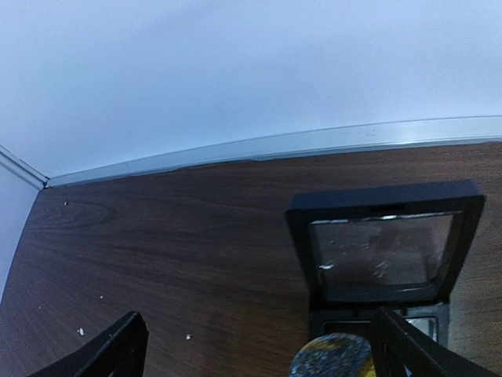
The way the open black hinged box seen at x=383, y=253 must go, vertically in the frame, to land at the brooch seen at x=329, y=358 is down.
Best lateral move for the gripper to line up with the open black hinged box seen at x=383, y=253: right.
The gripper is, relative to the brooch seen at x=329, y=358 in this image, on the left.
